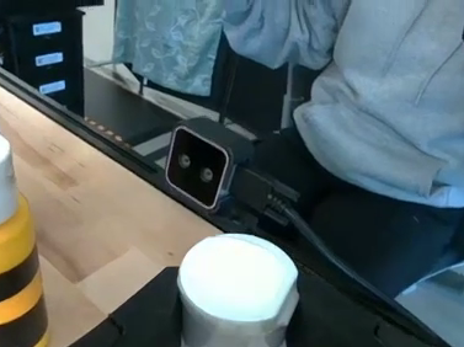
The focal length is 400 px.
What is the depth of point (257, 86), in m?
1.927
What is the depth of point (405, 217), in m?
0.657
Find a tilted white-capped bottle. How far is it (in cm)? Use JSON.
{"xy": [232, 332], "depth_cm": 8.3}
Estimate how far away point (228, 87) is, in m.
1.996
